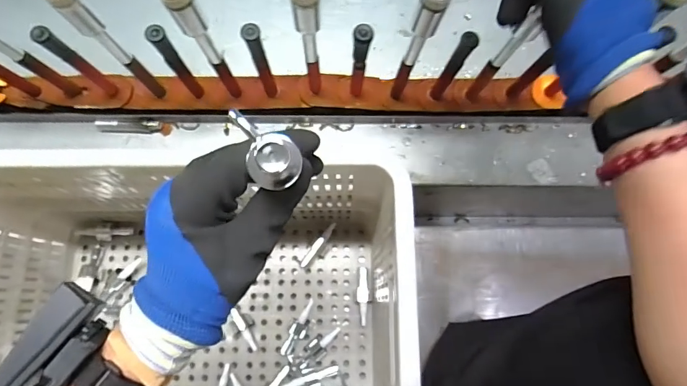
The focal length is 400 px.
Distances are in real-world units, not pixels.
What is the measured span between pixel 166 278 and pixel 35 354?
0.084 metres

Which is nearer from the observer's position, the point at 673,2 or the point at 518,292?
the point at 673,2

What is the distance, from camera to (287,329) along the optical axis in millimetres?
638

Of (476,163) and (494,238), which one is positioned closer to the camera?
(476,163)

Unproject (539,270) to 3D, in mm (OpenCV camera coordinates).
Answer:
(341, 135, 693)

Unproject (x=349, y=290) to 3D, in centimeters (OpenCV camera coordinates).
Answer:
(1.0, 16.1, 66.6)

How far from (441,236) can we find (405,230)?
0.338 metres

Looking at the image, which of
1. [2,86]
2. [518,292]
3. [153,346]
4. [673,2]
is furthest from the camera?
[518,292]

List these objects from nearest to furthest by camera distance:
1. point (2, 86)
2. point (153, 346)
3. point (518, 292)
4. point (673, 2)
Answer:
point (153, 346)
point (673, 2)
point (2, 86)
point (518, 292)

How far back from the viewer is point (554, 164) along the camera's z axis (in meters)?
0.543

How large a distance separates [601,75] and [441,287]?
502 mm

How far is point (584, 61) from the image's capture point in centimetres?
26.0

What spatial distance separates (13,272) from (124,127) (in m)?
0.261

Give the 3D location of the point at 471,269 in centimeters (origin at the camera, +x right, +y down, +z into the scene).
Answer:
(22.4, 13.5, 70.1)

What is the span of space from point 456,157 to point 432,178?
0.044 metres

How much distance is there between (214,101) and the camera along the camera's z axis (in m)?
0.551

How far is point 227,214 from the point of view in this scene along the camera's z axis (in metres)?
0.262

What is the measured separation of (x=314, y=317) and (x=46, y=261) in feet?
1.393

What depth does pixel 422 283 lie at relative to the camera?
0.686 metres

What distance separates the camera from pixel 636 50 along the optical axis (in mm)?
248

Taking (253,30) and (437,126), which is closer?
(253,30)

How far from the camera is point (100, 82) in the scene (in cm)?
51.3

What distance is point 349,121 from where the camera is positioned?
55.7cm
